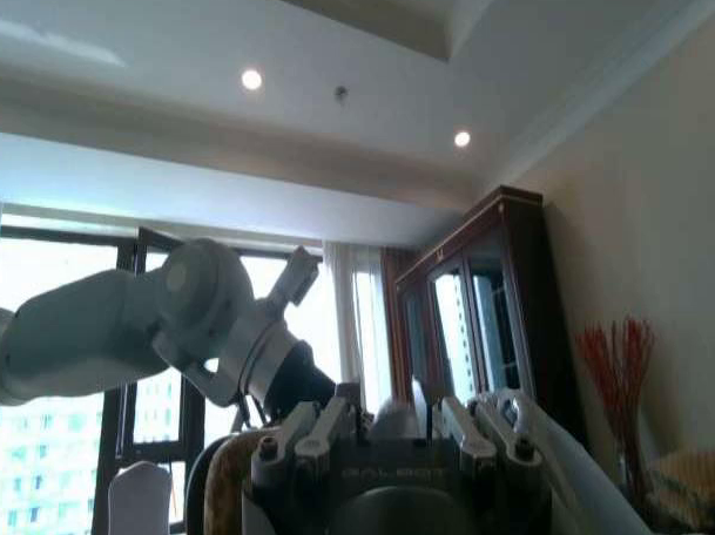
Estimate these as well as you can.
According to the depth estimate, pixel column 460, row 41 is 2.31 metres from the camera.
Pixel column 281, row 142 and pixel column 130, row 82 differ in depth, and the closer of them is pixel column 130, row 82.
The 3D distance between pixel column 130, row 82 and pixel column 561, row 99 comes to 2.88 metres.
